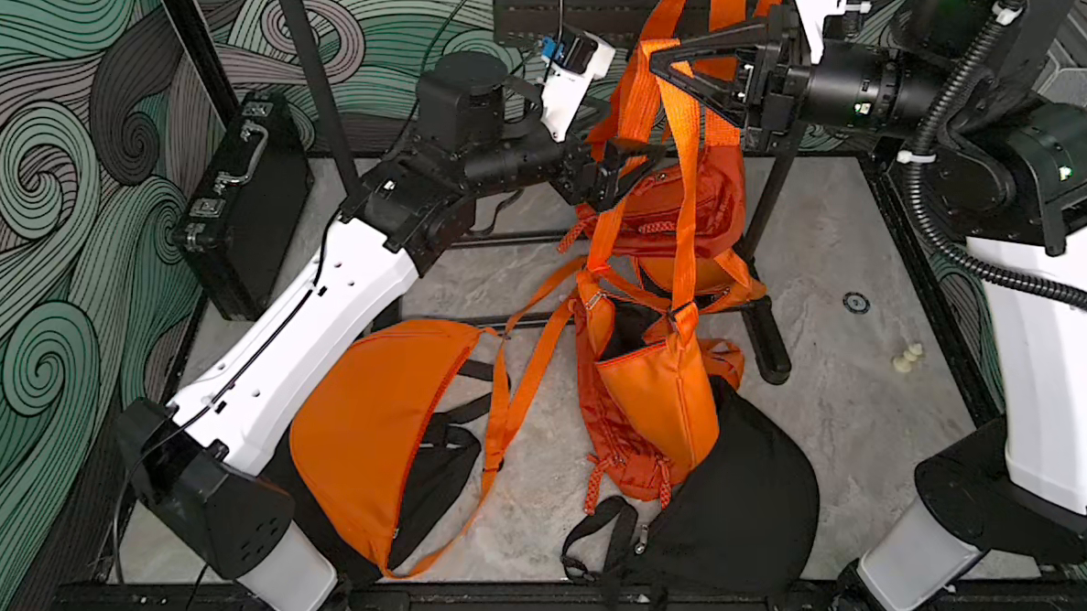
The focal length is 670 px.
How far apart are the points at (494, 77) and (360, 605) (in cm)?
62.6
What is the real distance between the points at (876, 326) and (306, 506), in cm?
83.6
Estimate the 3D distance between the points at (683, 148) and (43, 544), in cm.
84.1
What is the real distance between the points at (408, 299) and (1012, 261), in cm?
82.1
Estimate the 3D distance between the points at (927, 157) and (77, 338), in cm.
92.9
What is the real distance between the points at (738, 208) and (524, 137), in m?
0.28
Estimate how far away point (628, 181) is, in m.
0.61
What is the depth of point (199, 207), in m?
0.88
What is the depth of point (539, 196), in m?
0.62
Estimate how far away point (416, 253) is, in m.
0.50
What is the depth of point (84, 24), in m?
0.84
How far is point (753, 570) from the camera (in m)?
0.76
